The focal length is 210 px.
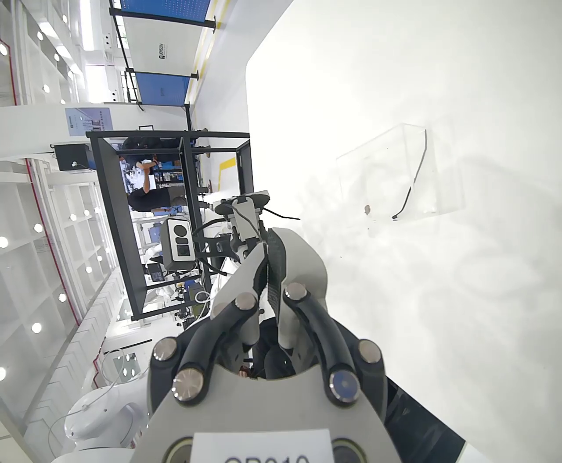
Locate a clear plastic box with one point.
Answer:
(443, 193)

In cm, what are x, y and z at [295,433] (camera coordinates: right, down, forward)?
(0.5, 4.8, 4.7)

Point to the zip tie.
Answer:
(283, 216)

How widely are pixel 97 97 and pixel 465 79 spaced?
19.256 ft

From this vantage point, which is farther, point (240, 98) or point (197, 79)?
point (197, 79)

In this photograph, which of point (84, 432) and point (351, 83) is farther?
point (84, 432)

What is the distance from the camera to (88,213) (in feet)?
14.48

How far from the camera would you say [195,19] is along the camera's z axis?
215.5cm

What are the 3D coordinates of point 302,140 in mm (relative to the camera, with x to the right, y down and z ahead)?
(54, -169, 406)

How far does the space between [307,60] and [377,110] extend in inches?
7.43

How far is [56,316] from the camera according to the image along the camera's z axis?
131.50 inches

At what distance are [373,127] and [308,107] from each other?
0.16 metres

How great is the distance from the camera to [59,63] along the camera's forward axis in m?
3.62

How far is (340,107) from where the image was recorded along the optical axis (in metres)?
0.31

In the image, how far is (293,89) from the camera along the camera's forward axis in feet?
1.33

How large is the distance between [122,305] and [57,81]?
465.7 cm

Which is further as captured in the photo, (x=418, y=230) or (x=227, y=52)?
(x=227, y=52)

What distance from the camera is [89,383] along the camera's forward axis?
10.431 ft

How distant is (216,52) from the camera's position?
2507 millimetres
